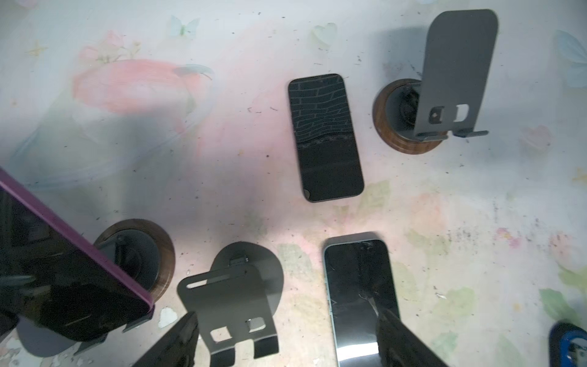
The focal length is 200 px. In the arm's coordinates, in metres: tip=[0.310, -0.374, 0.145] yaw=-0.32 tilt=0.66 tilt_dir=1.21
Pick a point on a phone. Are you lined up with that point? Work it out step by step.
Phone: at (329, 162)
Going straight down, the gripper lands at: (279, 275)
Error right in the image ≈ 0.058 m
Error up in the image ≈ 0.119 m
Image right, in the arm's axes = (cos(yaw), sin(yaw)) = (cos(-0.32), sin(-0.32)) = (0.949, -0.315)
Image up, in the arm's axes = (-sin(yaw), cos(yaw)) = (0.315, 0.949)
Move = error right × image right + error up × image up = 0.058 × (0.949, -0.315) + 0.119 × (0.315, 0.949) = (0.093, 0.095) m
Target = tip + move = (0.310, -0.374) + (0.093, 0.095) = (0.403, -0.279) m
Distance to move = √(0.093² + 0.095²) = 0.133 m
Lined up (within 0.02 m)? 0.133 ≥ 0.02, so no
